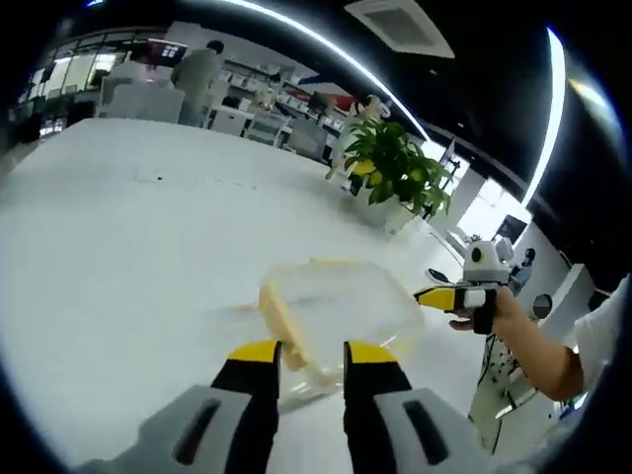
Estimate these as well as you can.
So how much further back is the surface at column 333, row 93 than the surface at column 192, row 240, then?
4.87 m
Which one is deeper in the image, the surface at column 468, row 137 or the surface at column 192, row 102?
the surface at column 468, row 137
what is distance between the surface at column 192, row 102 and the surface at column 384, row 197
2.20 m
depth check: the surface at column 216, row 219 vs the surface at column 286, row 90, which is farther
the surface at column 286, row 90
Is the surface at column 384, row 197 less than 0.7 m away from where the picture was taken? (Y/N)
Y
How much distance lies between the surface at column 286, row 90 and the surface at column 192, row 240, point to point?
6.01 m
